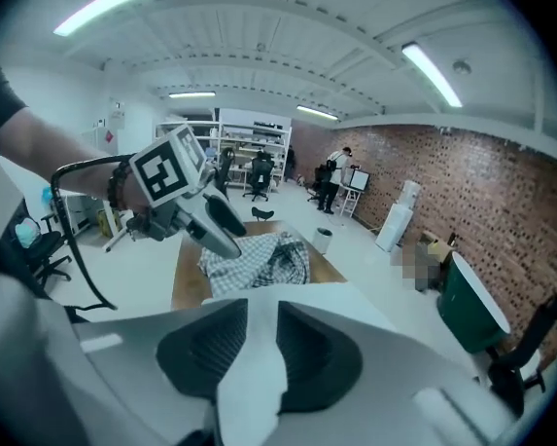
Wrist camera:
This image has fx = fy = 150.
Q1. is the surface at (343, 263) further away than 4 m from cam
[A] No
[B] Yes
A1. A

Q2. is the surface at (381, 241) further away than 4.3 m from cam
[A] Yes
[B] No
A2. B

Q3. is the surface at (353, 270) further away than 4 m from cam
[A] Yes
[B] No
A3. B

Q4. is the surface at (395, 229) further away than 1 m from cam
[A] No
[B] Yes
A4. B

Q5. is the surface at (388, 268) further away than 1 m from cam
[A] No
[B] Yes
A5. B

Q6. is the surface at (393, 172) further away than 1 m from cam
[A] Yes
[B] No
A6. A

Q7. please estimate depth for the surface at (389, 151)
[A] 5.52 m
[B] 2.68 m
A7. B

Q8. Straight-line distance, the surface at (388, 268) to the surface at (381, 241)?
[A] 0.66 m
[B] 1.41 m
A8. A

